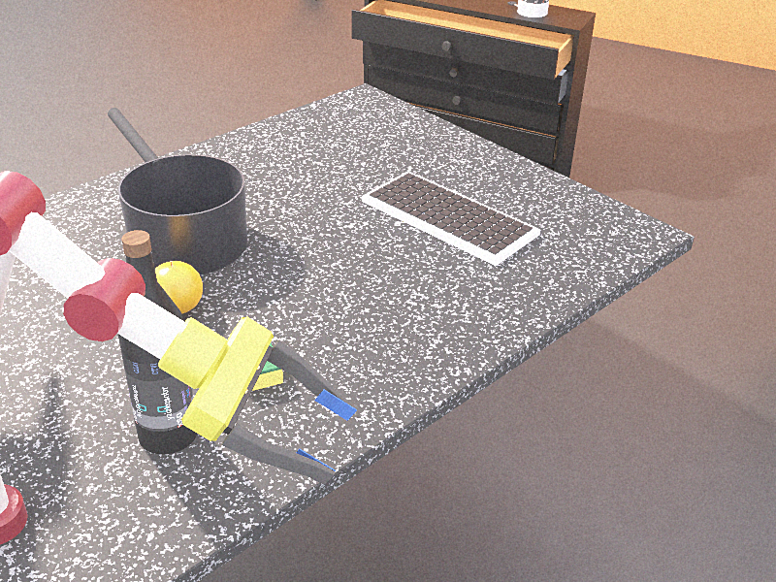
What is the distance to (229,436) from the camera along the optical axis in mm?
793

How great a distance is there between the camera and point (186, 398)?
1130 millimetres

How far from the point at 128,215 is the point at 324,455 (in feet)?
1.763

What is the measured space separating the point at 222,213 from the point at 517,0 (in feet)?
5.531

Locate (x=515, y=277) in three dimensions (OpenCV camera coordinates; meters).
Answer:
(0.207, -0.021, 1.487)

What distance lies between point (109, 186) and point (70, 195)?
2.78 inches

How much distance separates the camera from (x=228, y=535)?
1056 millimetres

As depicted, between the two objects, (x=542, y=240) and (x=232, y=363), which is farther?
(x=542, y=240)

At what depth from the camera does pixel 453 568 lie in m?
1.769

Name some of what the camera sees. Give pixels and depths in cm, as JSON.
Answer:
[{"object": "keyboard", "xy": [452, 217], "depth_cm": 160.0}]

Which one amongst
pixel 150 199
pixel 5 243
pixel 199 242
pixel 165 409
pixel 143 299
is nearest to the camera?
pixel 5 243

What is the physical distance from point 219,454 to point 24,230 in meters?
0.472

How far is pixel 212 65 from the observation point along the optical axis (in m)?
3.717

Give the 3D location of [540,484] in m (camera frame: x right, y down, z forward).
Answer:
(0.325, 0.412, 1.947)

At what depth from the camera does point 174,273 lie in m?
1.347

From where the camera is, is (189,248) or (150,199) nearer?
(189,248)

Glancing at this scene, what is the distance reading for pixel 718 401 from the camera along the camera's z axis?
7.124ft

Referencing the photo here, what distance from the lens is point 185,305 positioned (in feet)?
4.444
